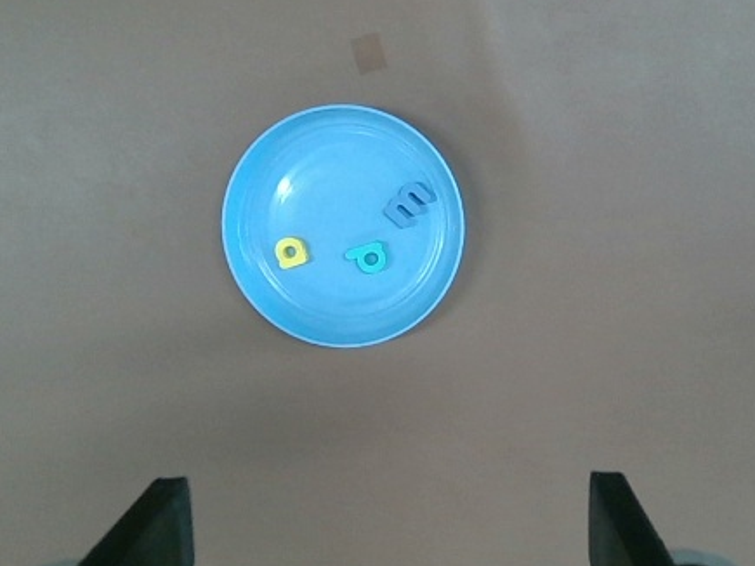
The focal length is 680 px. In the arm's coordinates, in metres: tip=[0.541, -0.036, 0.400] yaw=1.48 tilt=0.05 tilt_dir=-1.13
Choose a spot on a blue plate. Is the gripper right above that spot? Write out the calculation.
Blue plate: pixel (344, 216)
Spot straight below the gripper: (445, 254)
Gap right in the image ~ -0.084 m
Gap up in the image ~ 0.031 m
Image right, in the arm's axes = (cos(yaw), sin(yaw)) = (cos(1.48), sin(1.48)) = (0.091, 0.996)
Image up, in the arm's axes = (-sin(yaw), cos(yaw)) = (-0.996, 0.091)
Move = gap right * image right + gap up * image up = -0.084 * (0.091, 0.996) + 0.031 * (-0.996, 0.091) = (-0.039, -0.081) m
Goal = tip + move = (0.541, -0.036) + (-0.039, -0.081) = (0.502, -0.117) m
Length of the move = sqrt((-0.039)**2 + (-0.081)**2) = 0.090 m
Lined up (within 0.02 m)? 0.090 >= 0.02, so no
